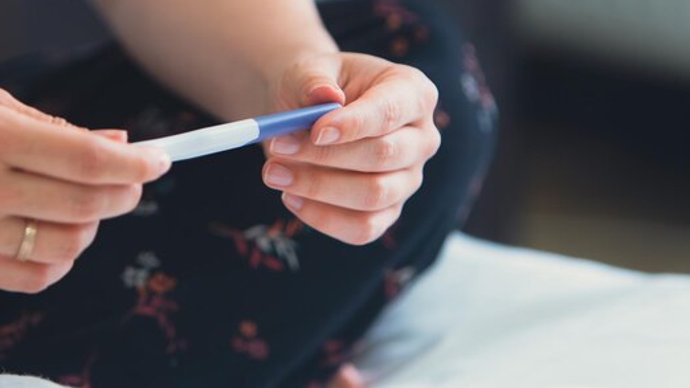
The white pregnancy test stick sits 87 cm from the camera.
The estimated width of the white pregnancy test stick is 1 cm.
